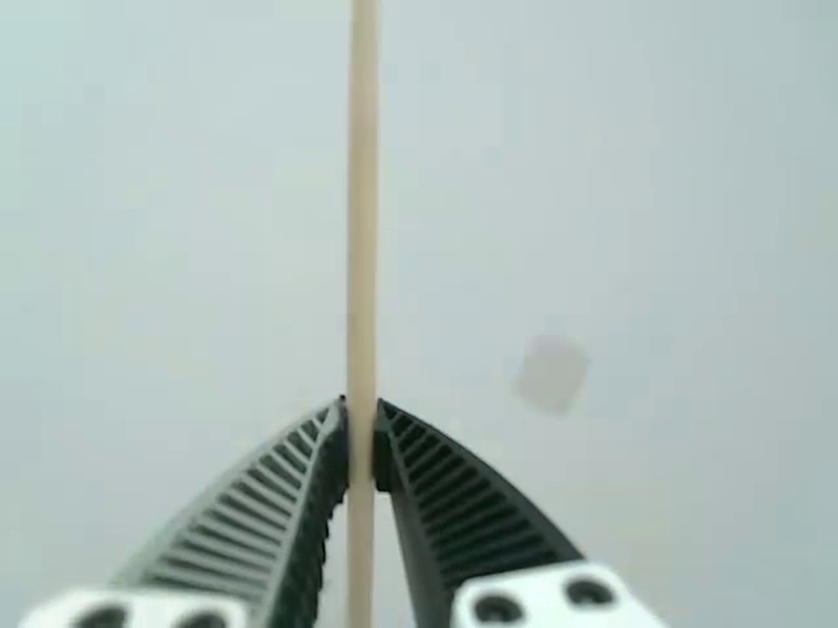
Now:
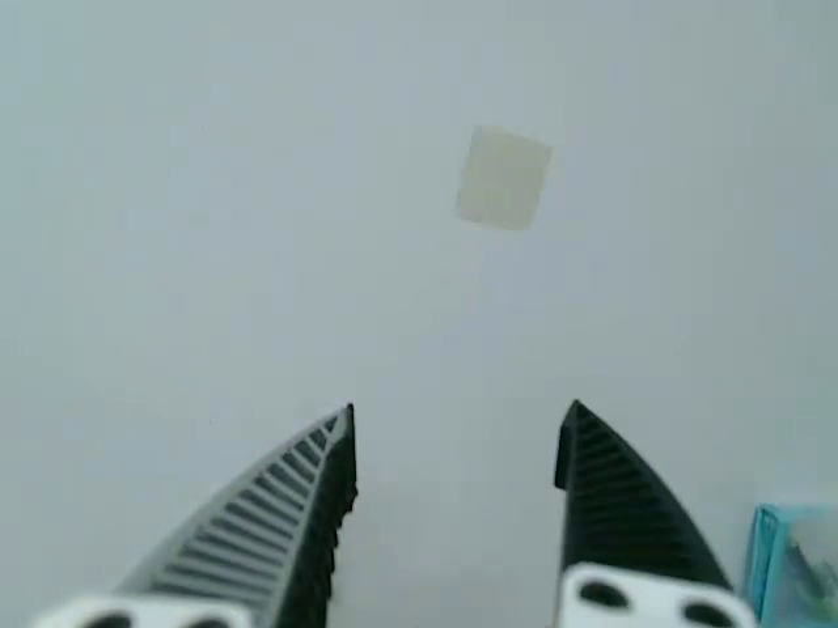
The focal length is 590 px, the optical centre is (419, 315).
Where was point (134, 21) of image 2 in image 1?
[349, 207]
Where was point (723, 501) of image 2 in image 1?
out of view
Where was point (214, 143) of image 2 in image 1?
[373, 293]
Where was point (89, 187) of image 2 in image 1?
[281, 303]
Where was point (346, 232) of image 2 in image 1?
[445, 376]
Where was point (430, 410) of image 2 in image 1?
hidden
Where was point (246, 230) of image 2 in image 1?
[375, 358]
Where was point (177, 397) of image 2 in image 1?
hidden
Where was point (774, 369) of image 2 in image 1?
[774, 583]
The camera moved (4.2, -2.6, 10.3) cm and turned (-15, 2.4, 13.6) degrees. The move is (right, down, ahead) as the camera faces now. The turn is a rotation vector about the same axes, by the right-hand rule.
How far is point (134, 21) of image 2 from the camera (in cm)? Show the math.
Match in image 1: (349, 207)
Lens distortion: small
With the camera's turn undone = (349, 207) rotated by (15, -2.4, -13.6) degrees = (272, 61)
Shift in x = 272 - 134 = 138 px
Pixels from centre = 272 - 419 = -147 px
Depth = (focal length * move right - pixels from centre * move ahead) / shift = (590 * 4.2 - (-147) * 10.3) / 138 = (2478 - (-1514.1)) / 138 = 3992.1 / 138 = 28.9 cm
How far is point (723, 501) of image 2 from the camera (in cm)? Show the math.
Match in image 1: out of view, so can't triangulate
Estimated depth ≈ 51.1 cm
